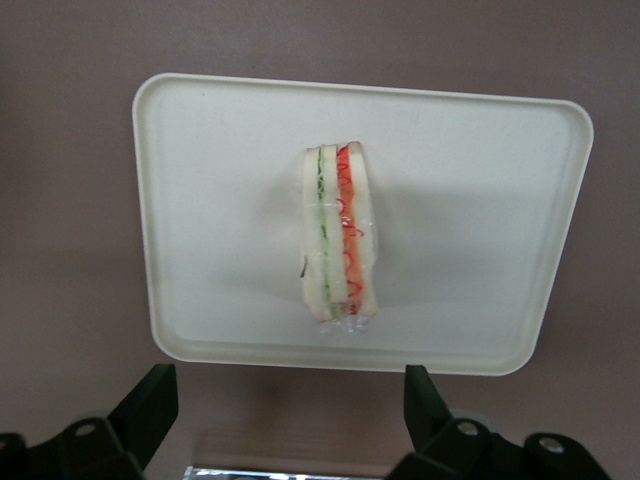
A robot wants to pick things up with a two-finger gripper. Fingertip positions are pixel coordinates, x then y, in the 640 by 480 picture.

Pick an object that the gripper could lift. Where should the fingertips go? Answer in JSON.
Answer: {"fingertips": [[292, 232], [386, 230]]}

